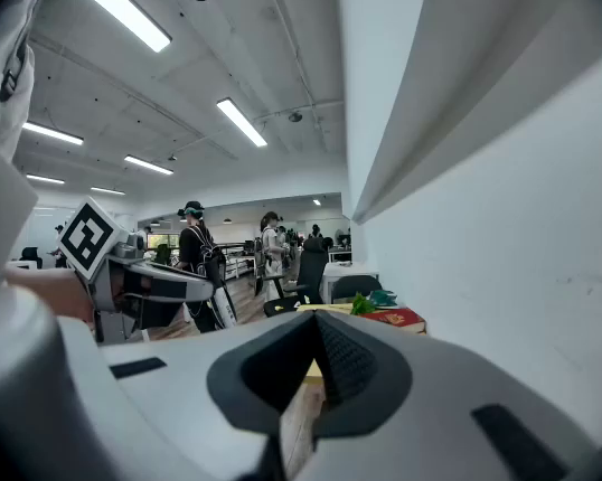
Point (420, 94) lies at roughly 25.9 centimeters from the camera.
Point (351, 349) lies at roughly 6.5 centimeters from the camera.
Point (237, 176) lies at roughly 419.4 centimeters from the camera.
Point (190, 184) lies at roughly 438.4 centimeters from the camera.
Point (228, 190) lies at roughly 425.2 centimeters from the camera.
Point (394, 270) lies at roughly 103.4 centimeters from the camera.
